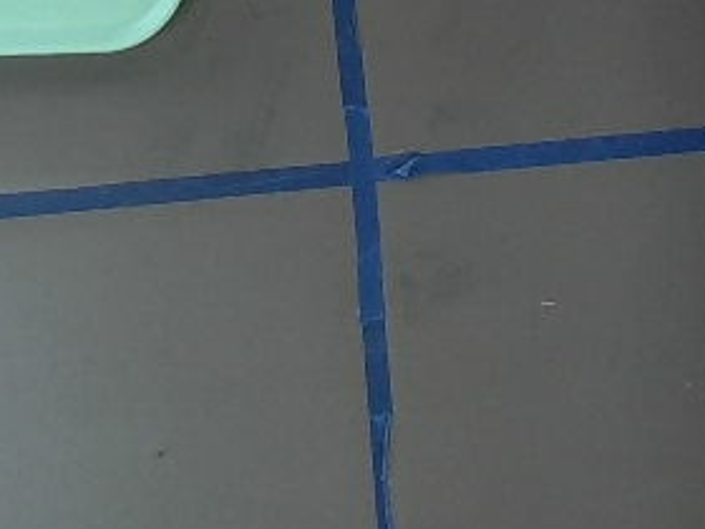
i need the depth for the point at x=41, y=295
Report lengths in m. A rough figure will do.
about 0.48 metres
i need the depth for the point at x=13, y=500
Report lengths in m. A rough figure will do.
about 0.49 metres
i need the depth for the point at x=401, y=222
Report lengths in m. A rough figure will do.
about 0.49 metres
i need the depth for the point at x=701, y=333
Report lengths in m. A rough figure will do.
about 0.51 metres
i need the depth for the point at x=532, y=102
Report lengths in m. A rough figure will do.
about 0.49 metres
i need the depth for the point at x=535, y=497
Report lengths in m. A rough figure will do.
about 0.51 metres
